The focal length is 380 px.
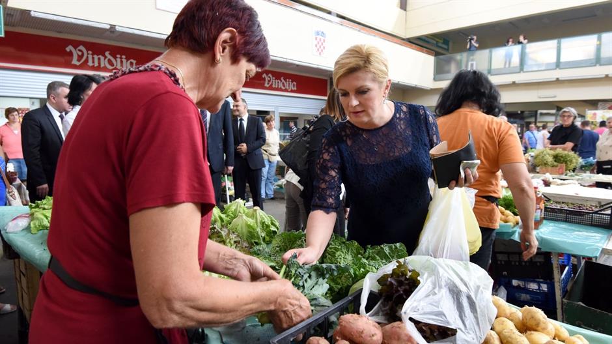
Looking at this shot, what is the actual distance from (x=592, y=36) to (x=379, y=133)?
15.7m

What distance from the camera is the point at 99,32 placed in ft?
25.0

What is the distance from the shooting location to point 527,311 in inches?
59.6

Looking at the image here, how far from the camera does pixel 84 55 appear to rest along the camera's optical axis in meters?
7.68

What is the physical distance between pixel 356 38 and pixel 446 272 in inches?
503

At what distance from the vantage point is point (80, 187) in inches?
34.0

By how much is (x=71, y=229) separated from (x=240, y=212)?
1.88 meters

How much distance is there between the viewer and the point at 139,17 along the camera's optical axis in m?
7.69

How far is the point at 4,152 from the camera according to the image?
6398 millimetres

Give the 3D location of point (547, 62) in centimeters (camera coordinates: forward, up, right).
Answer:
(1460, 422, 936)

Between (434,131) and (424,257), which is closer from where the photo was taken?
(424,257)

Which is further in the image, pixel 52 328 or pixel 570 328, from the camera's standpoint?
pixel 570 328

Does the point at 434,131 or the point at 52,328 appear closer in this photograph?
the point at 52,328

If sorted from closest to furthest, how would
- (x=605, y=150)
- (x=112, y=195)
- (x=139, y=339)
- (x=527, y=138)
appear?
(x=112, y=195) < (x=139, y=339) < (x=605, y=150) < (x=527, y=138)

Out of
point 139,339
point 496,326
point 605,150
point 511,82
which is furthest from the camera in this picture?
point 511,82

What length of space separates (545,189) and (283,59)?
7.98m

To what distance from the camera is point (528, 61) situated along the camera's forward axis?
1499cm

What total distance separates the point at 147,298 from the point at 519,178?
2.42m

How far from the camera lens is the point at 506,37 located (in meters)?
19.1

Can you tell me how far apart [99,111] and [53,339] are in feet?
2.05

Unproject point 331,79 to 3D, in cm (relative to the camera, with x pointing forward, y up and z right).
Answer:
(1360, 332, 90)

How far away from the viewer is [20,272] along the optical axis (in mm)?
2871

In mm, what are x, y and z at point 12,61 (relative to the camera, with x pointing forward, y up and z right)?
(6773, 1981, -5278)
